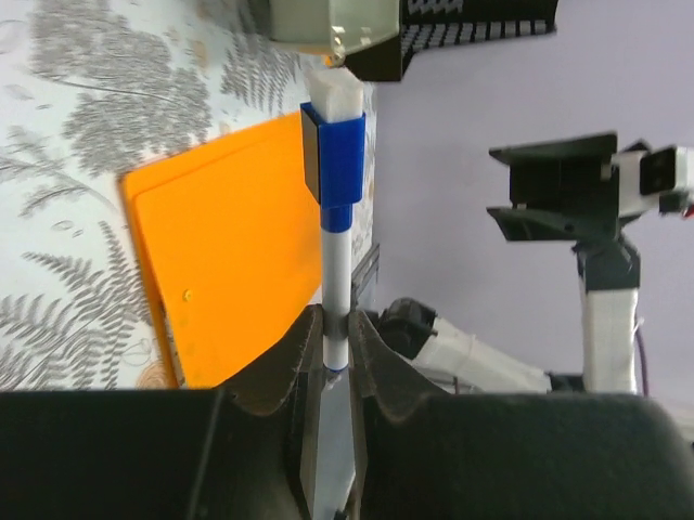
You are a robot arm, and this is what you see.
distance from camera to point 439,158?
That's 822 millimetres.

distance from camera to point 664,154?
That's 383 millimetres.

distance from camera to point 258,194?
That's 373 millimetres.

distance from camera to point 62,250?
That's 202 millimetres.

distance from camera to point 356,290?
That's 767 millimetres.

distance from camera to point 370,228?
That's 847 millimetres.

